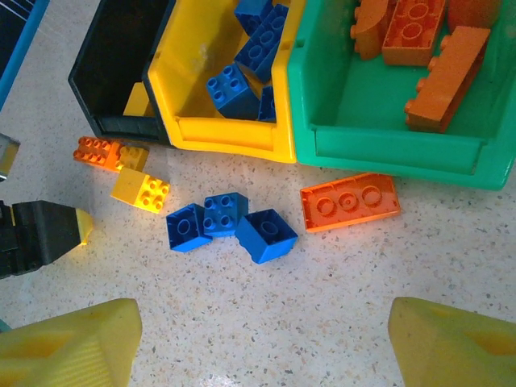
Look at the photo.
### gripper-frame offset to the yellow bin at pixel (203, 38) in inches? No need to be exact. Spell it out.
left: two inches; up: three inches; forward: ten inches

### What is the distance between the camera and the blue brick at pixel (264, 234) in inches? No need to be exact. Spell it out.
nine inches

### aim check on the blue brick at pixel (264, 234), tolerance 1 inch
Write 1 for yes and 0 for no.
0

### The orange brick at pixel (360, 197) sideways from the fingers: how far in inches? No need to be exact. Spell it out.
right: three inches

